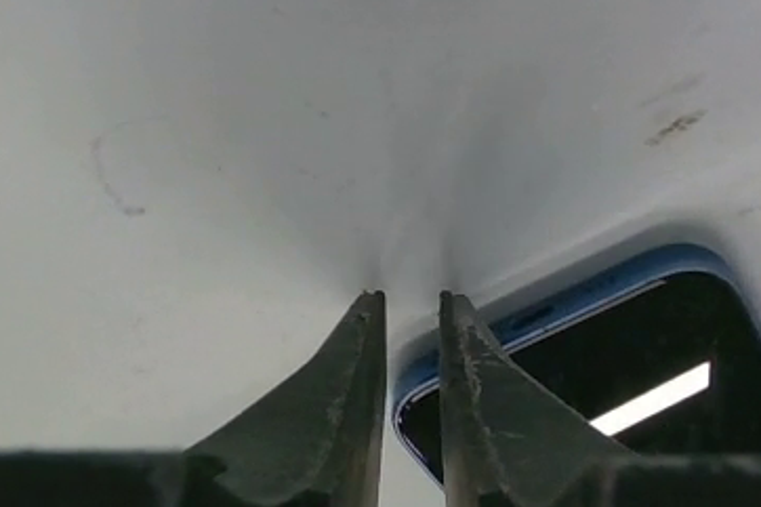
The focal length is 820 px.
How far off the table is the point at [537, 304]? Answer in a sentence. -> Its height is 0.0 cm.
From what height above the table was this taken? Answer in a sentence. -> It's 12.6 cm up.
